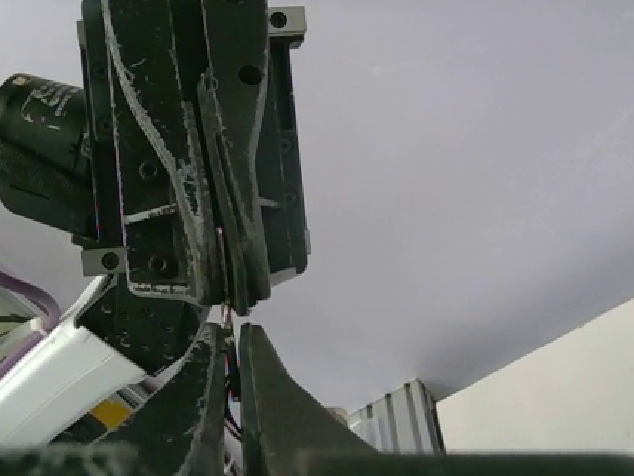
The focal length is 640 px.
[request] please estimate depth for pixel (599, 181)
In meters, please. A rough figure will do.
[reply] About 0.70 m from the camera.
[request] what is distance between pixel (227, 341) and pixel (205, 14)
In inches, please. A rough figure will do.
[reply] I'd say 5 in.
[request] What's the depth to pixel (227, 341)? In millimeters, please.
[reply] It's 126 mm away.
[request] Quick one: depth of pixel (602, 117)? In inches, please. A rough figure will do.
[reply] That's 26 in.
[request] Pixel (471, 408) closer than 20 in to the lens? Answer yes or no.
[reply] no
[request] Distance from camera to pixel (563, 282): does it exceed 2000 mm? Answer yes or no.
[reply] no
